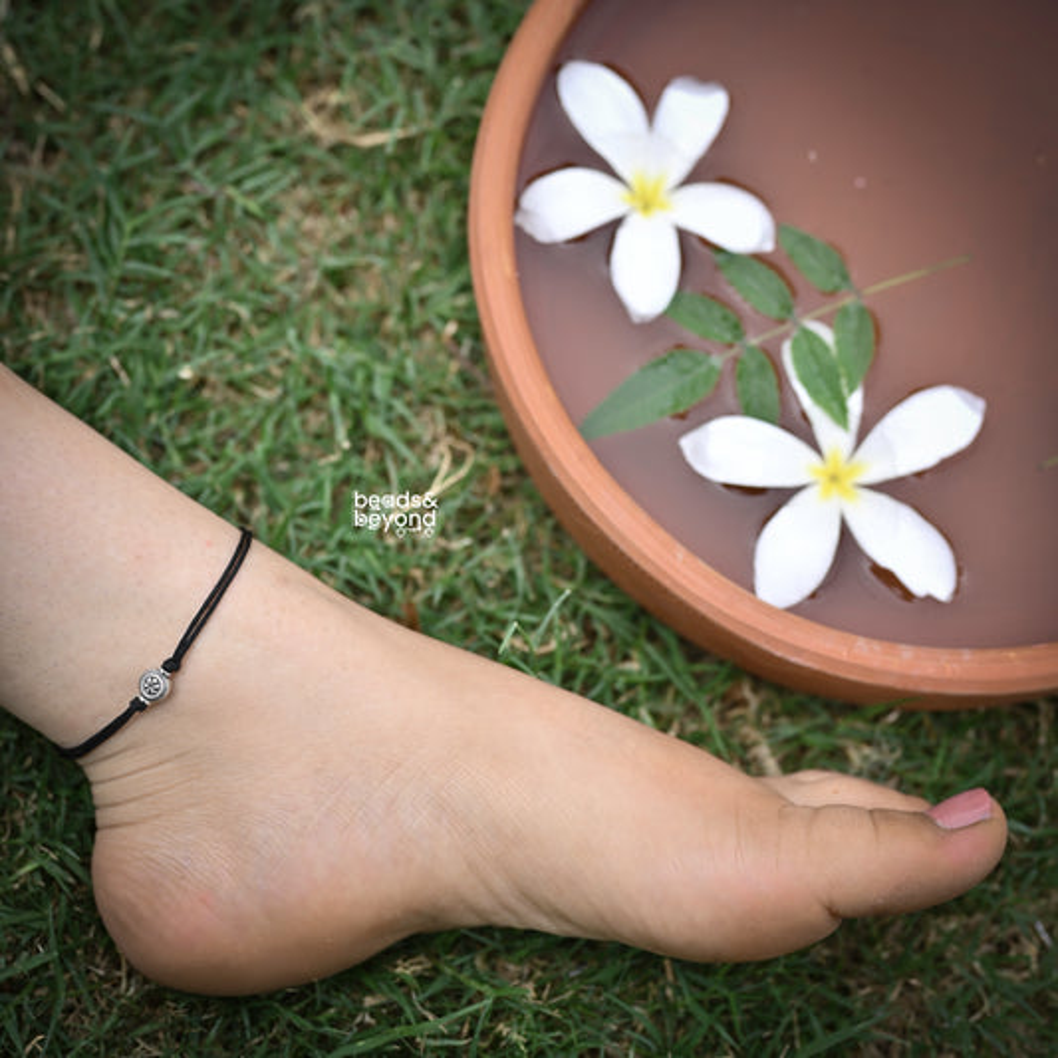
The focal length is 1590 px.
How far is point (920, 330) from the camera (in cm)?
43.9
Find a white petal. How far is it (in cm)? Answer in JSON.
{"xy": [747, 453], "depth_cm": 42.0}
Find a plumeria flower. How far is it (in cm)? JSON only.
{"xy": [842, 487], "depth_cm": 42.1}
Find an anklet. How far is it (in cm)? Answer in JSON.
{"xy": [171, 663], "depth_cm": 39.9}
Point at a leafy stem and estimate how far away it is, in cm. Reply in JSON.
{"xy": [737, 344], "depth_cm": 42.7}
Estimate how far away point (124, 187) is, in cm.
48.1
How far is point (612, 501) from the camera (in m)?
0.41
